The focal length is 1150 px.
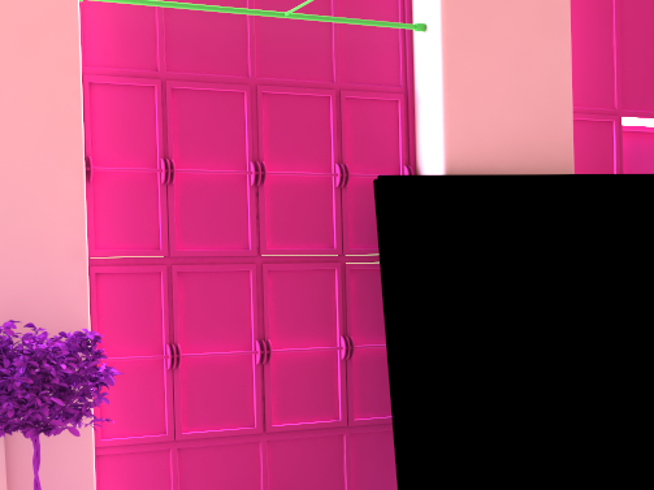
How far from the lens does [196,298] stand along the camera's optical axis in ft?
12.4

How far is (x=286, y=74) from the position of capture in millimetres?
3968

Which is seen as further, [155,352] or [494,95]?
[494,95]

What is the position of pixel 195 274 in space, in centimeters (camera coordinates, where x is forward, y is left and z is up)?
(379, 43, -10)

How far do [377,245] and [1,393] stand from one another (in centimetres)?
156

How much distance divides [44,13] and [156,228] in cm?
74

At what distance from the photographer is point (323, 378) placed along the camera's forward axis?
3.96 metres

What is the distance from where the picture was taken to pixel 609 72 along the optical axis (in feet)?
14.9

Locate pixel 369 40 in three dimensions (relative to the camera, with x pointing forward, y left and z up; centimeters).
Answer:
(411, -15, 71)

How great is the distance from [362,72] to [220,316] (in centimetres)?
100

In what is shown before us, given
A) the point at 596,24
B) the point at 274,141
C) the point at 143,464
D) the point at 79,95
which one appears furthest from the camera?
the point at 596,24

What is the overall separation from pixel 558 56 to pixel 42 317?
80.6 inches

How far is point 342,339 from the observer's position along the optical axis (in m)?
3.97

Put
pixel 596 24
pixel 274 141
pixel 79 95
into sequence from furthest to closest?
pixel 596 24, pixel 274 141, pixel 79 95

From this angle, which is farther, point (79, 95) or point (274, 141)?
point (274, 141)

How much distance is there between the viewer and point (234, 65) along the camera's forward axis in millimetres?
3892

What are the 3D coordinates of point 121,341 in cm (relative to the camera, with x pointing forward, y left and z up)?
(368, 65, -31)

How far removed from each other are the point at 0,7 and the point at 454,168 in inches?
60.9

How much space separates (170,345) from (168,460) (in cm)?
38

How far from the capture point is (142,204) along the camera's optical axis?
12.2 ft

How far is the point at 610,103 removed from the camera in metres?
4.54

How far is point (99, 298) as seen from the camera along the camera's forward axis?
3.66 metres

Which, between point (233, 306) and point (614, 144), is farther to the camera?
point (614, 144)
